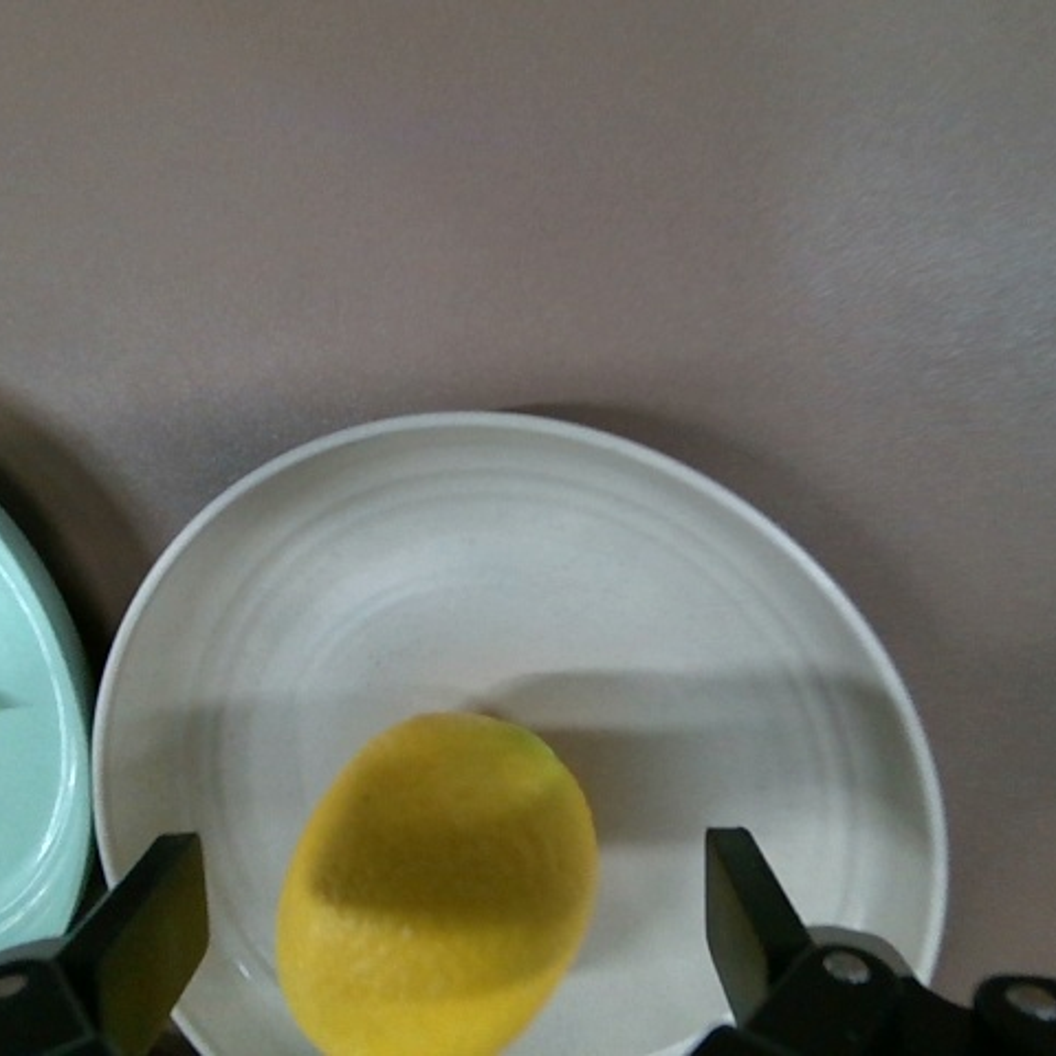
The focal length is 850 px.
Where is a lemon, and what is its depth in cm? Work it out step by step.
Location: (436, 896)
Endpoints: (284, 884), (595, 884)
Span in the image = 595 − 284 = 311 px
True span ≈ 6.1 cm
Distance from the camera = focal length × true span / span in the image = 850 × 6.1 / 311 = 16.7 cm
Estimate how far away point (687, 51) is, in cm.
17.5
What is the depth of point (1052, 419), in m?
0.171
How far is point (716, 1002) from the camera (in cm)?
20.2
